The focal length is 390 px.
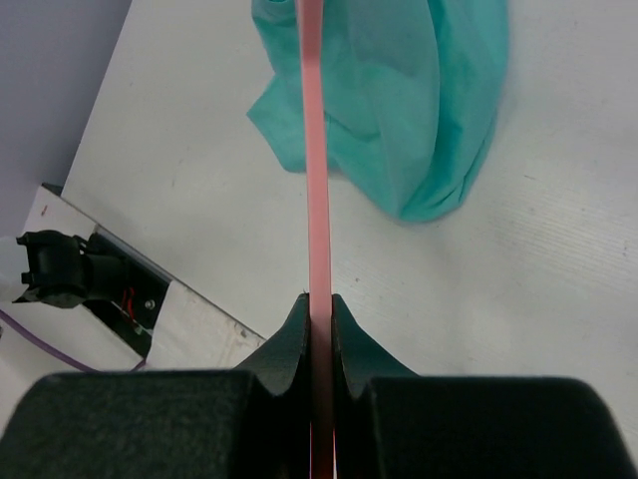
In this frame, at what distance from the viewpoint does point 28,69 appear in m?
0.633

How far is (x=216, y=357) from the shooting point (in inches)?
19.41

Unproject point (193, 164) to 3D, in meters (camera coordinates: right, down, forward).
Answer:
(-0.190, -0.116, 0.559)

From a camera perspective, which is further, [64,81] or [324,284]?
[64,81]

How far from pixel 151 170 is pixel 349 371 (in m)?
0.604

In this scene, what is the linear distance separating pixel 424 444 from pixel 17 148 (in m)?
0.852

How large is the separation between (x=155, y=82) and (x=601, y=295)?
0.657 metres

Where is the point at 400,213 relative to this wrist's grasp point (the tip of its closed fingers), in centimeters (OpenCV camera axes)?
(7.3, -5.0, 23.5)

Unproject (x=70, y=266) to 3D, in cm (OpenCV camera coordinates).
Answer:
(-32.5, 2.7, 49.2)

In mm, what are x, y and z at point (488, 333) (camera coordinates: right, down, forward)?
(151, 82, 363)

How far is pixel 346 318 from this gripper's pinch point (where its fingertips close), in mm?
32

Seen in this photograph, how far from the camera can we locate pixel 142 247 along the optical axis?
0.588 meters

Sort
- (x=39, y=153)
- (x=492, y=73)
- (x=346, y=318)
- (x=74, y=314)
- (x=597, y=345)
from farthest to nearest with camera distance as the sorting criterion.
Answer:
(x=39, y=153)
(x=74, y=314)
(x=492, y=73)
(x=597, y=345)
(x=346, y=318)

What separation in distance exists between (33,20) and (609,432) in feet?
2.768

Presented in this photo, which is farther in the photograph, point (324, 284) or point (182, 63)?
point (182, 63)

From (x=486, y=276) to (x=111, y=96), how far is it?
666mm

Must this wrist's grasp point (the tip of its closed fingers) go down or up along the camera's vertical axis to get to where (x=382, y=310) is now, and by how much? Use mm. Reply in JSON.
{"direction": "down", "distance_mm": 50}

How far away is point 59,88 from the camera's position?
0.677 m

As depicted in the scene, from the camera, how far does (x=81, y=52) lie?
0.682 metres

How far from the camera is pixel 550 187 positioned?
353mm

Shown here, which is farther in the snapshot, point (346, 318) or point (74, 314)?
point (74, 314)

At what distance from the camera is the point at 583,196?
1.118 ft

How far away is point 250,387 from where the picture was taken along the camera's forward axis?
3.8 cm

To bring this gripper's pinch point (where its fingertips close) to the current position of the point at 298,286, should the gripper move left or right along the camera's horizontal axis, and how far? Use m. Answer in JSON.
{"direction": "left", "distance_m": 0.032}

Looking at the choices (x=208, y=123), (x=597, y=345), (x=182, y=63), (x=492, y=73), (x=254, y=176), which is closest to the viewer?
(x=597, y=345)

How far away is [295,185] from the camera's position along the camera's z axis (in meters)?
0.477

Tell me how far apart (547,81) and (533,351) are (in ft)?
0.820
